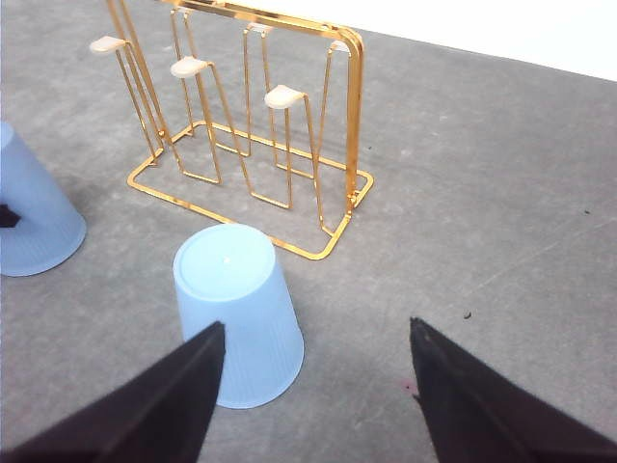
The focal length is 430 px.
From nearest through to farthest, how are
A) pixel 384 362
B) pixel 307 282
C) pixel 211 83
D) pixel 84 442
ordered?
pixel 84 442, pixel 384 362, pixel 307 282, pixel 211 83

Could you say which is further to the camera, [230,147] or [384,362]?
[230,147]

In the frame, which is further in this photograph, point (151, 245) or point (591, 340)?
point (151, 245)

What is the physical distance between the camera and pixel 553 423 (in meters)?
0.074

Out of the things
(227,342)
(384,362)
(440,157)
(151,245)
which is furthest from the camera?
(440,157)

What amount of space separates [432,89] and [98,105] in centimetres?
42.7

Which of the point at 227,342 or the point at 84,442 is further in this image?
the point at 227,342

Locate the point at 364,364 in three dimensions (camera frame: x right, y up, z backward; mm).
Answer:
(35, -97, -316)

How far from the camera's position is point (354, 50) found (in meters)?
0.299

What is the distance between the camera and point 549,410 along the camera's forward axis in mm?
78

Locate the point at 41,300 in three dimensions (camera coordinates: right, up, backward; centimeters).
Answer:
(-22.2, -5.7, -35.4)

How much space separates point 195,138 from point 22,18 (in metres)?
0.498

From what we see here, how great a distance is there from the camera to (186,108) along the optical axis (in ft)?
1.792

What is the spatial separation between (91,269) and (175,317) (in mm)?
96

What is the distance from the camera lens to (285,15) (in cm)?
30.1

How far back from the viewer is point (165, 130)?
0.455 metres

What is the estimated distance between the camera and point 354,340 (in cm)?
32.8

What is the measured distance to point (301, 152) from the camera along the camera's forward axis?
1.579ft

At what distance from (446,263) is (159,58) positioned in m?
0.509

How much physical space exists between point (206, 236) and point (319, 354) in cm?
12.7

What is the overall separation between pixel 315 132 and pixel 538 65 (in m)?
0.352

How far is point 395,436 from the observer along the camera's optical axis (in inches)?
11.12

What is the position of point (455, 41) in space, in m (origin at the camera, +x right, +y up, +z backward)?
(0.207, 0.281, -0.655)
